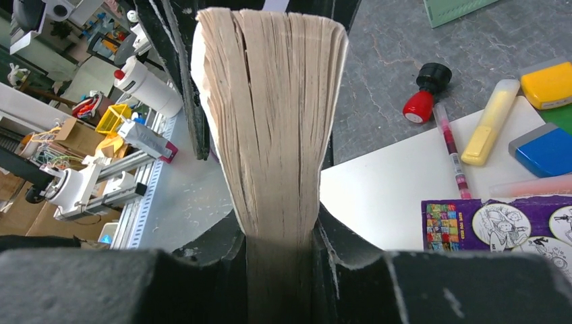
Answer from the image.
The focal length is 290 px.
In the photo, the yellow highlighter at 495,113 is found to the right of the gripper.
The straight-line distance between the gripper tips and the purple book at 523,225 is 239 mm.
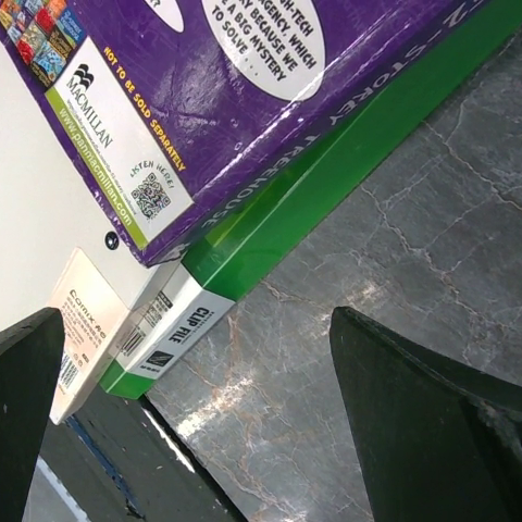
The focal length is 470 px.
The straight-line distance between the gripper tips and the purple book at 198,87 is 69 mm.
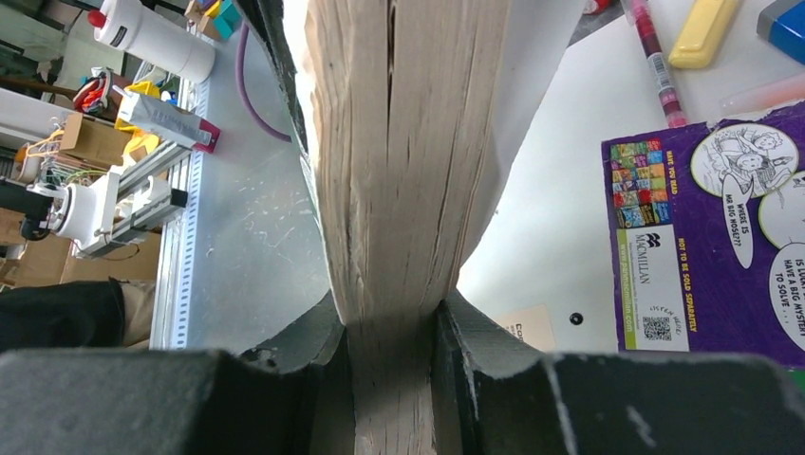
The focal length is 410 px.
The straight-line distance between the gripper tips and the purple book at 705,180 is 186 mm.
